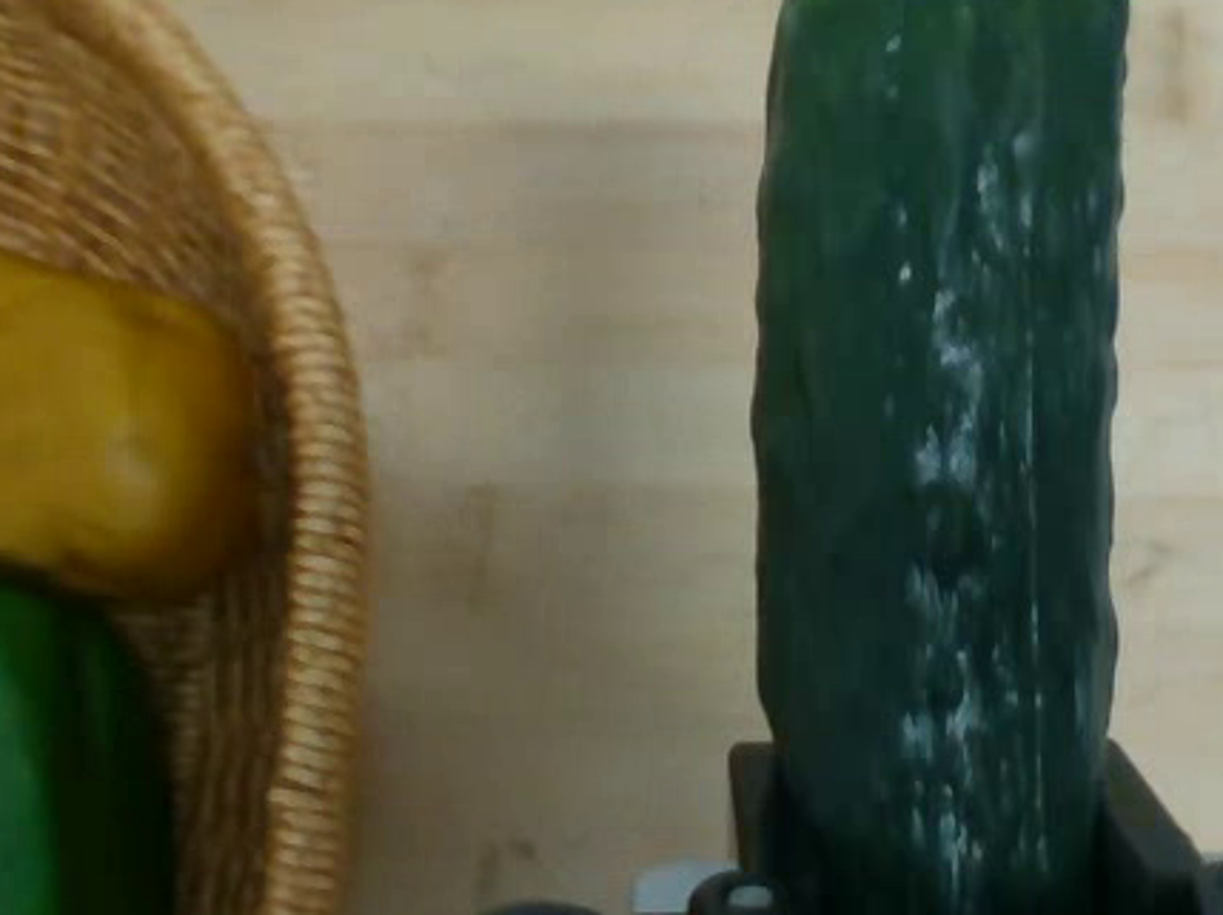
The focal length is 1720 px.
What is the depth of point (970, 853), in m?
0.162
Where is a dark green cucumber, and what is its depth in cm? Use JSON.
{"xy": [942, 186], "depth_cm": 15.7}
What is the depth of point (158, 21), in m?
0.264
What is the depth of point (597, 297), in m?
0.328
